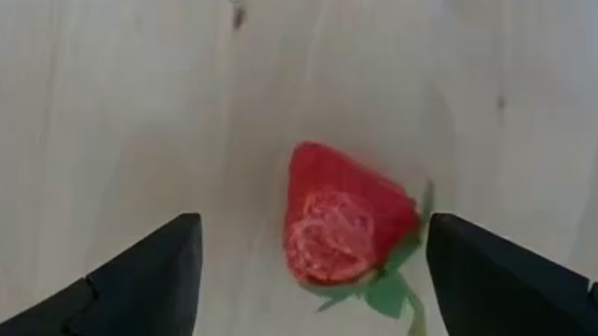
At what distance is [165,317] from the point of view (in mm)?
85

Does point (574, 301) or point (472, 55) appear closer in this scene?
point (574, 301)

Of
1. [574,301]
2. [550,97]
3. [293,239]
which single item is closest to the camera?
[574,301]

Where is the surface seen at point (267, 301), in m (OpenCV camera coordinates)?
(-0.009, 0.035, 0.138)

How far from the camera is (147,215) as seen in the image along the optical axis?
0.430 feet

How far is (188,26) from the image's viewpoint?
12.4 cm

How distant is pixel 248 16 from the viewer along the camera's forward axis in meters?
0.125

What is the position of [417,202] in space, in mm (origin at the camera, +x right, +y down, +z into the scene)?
(30, 9, 137)

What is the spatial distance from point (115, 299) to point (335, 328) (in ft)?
0.269

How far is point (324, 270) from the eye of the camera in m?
0.113

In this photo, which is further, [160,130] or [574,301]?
[160,130]

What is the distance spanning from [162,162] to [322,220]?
44 mm

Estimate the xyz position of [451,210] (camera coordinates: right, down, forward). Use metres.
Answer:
(0.039, 0.011, 0.139)

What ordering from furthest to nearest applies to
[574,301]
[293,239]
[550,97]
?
[550,97]
[293,239]
[574,301]

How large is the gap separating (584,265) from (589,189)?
20 mm

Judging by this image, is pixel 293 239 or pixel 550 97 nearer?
pixel 293 239

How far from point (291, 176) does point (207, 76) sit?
3.2 cm

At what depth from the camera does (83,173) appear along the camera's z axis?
0.128 m

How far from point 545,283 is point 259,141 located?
0.240ft

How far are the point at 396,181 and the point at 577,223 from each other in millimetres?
49

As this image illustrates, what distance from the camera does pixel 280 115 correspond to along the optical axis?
13.0cm

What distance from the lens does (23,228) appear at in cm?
12.9

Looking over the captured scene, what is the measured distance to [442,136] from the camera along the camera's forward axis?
13.5 cm
